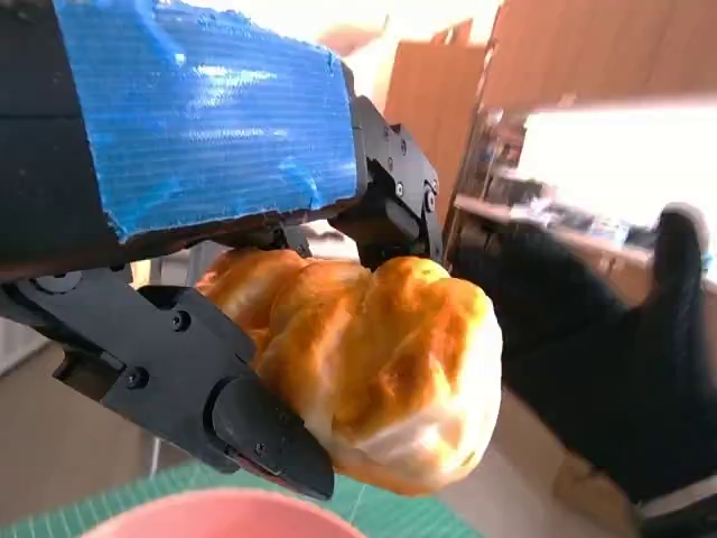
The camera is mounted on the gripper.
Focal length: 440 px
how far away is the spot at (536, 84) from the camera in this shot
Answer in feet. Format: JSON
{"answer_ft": 8.0}
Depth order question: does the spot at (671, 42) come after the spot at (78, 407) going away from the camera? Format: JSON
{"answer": true}
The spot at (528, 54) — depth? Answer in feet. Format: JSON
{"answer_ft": 8.2}
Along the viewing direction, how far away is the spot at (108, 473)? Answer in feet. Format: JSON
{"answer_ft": 4.0}
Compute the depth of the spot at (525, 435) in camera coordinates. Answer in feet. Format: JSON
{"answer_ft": 6.5}
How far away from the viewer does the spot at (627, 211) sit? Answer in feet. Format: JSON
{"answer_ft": 7.1}
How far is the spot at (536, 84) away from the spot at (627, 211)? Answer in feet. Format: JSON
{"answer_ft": 2.8}
